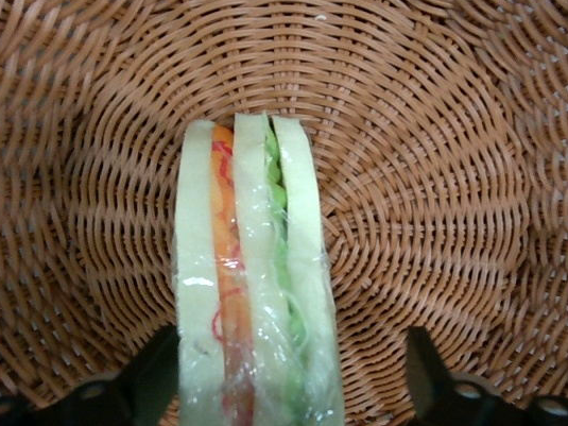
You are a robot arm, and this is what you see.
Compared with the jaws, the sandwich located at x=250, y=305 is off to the left.
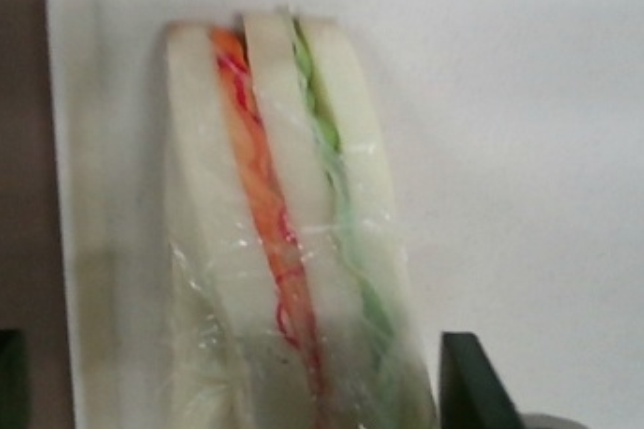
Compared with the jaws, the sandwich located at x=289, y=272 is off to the right.
